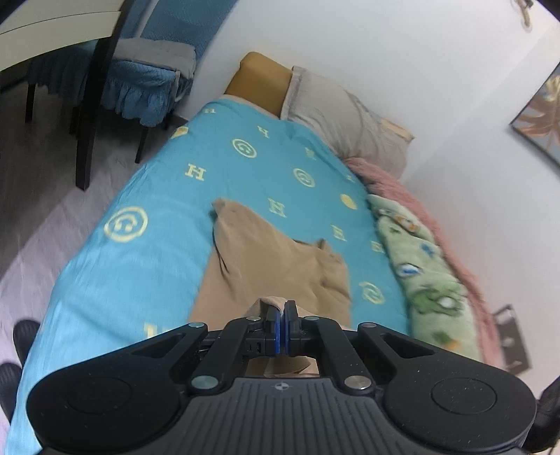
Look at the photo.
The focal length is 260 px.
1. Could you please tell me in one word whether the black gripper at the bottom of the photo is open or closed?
Closed.
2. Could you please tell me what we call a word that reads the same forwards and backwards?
A word that reads the same forwards and backwards is called a palindrome.
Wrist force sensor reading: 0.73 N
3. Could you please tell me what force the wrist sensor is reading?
The wrist force sensor is reading 0.73 N.
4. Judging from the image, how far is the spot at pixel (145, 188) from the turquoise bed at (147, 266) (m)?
about 0.174 m
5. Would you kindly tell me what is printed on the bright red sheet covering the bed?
The sheet is actually blue rather than bright red, and it is printed with pale yellowish letters and round smiley-like designs.
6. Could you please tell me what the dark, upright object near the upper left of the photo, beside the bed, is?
It appears to be a dark leg supporting a pale tabletop or similar surface.
